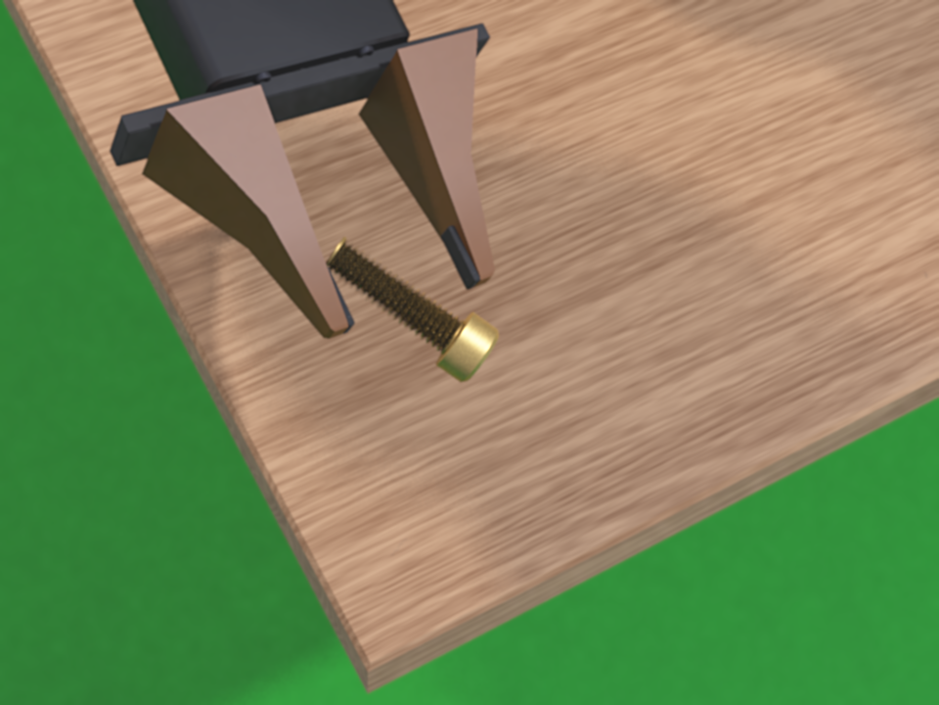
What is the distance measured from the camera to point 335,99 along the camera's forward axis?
17.93 inches

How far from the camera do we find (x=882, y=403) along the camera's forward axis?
576mm

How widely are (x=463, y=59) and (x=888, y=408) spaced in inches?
9.28

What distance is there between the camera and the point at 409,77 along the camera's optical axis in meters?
0.442

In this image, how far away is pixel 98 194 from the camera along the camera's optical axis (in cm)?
157.9

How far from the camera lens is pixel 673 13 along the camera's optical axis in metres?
0.661

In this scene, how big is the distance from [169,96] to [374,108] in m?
0.186

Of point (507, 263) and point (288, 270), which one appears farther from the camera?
point (507, 263)

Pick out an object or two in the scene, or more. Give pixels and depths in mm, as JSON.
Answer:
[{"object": "bolt", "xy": [419, 312], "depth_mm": 432}]

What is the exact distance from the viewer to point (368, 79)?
1.487ft

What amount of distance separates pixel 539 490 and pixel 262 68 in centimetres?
19.6

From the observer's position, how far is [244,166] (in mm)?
415

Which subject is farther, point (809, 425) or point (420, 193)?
point (809, 425)

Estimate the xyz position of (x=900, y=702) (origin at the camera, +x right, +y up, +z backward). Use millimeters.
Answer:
(387, -314, -1371)

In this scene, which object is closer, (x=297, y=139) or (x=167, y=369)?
(x=297, y=139)

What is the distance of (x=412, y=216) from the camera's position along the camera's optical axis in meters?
0.602

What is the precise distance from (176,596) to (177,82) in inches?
39.31

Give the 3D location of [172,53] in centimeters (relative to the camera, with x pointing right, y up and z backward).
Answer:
(-8.5, 8.6, -43.7)
